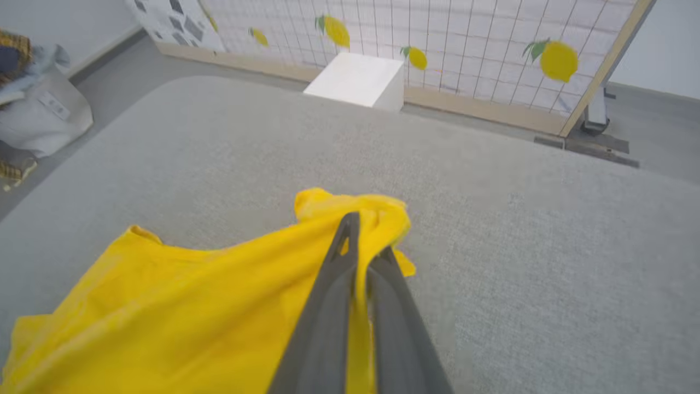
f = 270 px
**Would you say the spot at pixel 60,206 lies more than 190 mm from where the camera is?
Options: Yes | No**
Yes

**Let me know the depth of the spot at pixel 491,56.
Options: 663 mm | 5327 mm | 2659 mm | 1328 mm**
663 mm

**Calculate the distance from the spot at pixel 60,206 to the spot at pixel 643,364.
Options: 1214 mm | 590 mm | 286 mm | 139 mm**
590 mm

**Check whether the distance from the camera to the spot at pixel 637,219 exceeds 520 mm.
Options: Yes | No**
No

**Tell me how far it is between the spot at pixel 515,206 and the spot at pixel 134,57.
Options: 512 mm | 814 mm | 1293 mm | 2054 mm**
2054 mm

**Report the depth value at the spot at pixel 61,134.
Options: 708 mm | 1103 mm**
1103 mm

